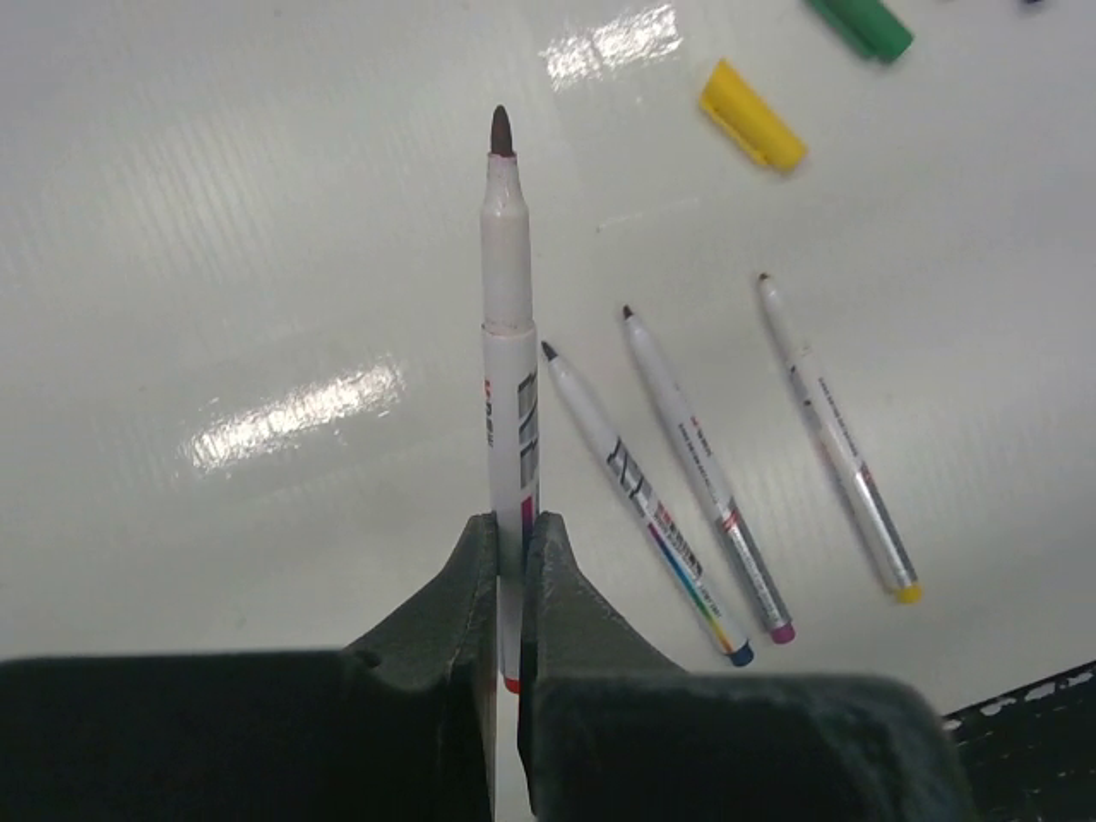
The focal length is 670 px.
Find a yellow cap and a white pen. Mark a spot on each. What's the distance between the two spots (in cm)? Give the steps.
Yellow cap: pixel (728, 101), depth ≈ 21.7 cm
White pen: pixel (877, 530), depth ≈ 23.7 cm
Difference in the image plane ≈ 15.5 cm
Depth difference = 23.7 - 21.7 = 2.0 cm
Straight-line distance = sqrt(difference in the image plane^2 + depth difference^2) = sqrt(15.5^2 + 2.0^2) = 15.6 cm
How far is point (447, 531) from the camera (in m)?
0.234
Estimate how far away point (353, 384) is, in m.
0.227
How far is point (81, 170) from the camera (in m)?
0.214
